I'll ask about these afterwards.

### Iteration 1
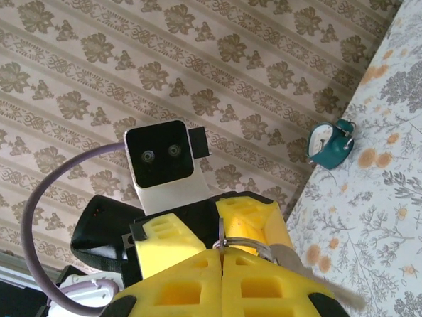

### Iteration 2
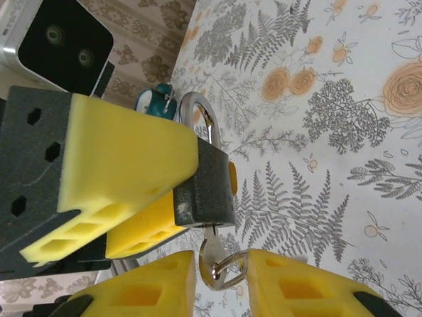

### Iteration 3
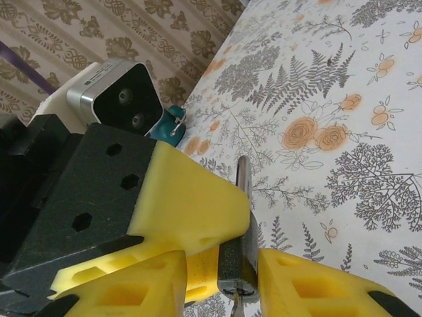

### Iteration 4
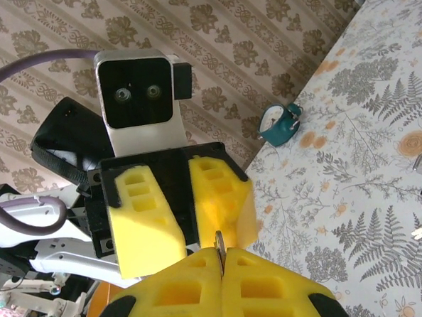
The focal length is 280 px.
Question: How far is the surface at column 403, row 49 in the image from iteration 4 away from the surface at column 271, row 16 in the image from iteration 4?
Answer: 34.3 centimeters

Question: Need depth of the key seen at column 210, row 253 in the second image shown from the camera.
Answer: 9.2 centimeters

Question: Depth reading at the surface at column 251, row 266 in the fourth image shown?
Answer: 7.6 centimeters

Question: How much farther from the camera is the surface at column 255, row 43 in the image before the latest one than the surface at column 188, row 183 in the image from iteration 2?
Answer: 40.2 centimeters

